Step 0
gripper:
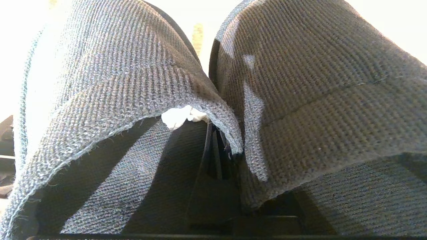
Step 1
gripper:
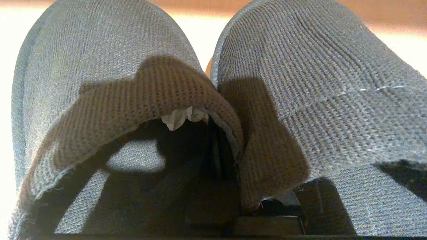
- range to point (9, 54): 22 cm
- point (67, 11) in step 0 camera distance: 11 cm
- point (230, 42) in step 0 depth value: 13 cm
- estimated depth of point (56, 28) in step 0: 11 cm
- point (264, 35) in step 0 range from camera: 11 cm
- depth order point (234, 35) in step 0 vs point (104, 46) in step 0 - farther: point (234, 35) in step 0
